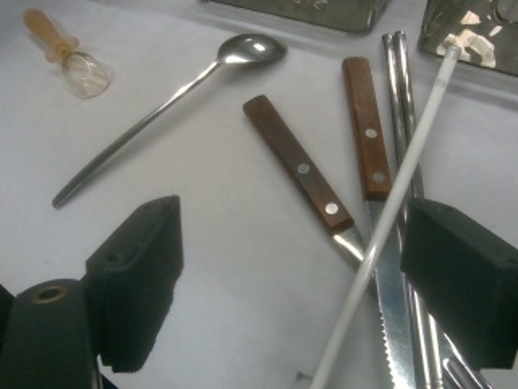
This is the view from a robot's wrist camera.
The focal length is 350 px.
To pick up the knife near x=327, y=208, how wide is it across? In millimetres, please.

about 13 mm

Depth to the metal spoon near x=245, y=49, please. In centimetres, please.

about 23.4 cm

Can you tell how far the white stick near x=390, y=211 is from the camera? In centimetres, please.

about 15.6 cm

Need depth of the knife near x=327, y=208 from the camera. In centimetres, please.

about 16.6 cm

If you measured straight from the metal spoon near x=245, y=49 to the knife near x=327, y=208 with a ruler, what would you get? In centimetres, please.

about 13.1 cm

